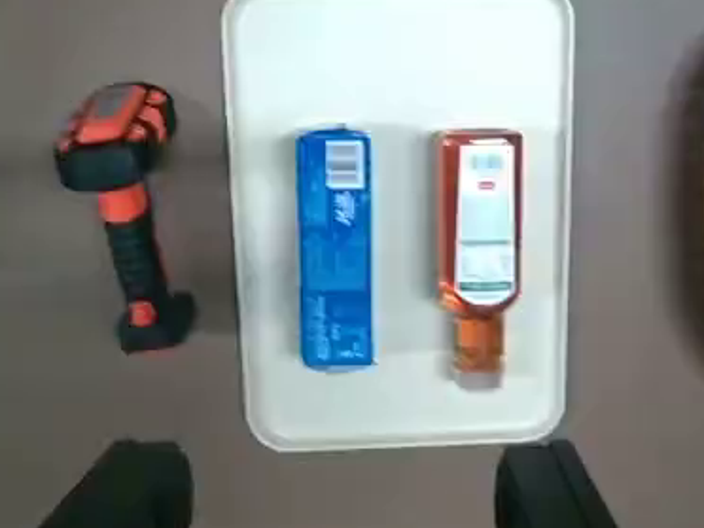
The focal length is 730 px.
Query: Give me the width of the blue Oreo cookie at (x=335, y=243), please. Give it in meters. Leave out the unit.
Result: 0.052
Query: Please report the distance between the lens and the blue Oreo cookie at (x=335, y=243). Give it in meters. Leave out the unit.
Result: 0.530
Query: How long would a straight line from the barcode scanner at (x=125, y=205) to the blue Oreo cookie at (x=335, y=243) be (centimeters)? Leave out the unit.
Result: 14.6
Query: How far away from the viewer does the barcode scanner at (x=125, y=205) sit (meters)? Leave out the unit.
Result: 0.491
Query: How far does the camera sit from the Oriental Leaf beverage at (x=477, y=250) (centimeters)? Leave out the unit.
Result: 53.1
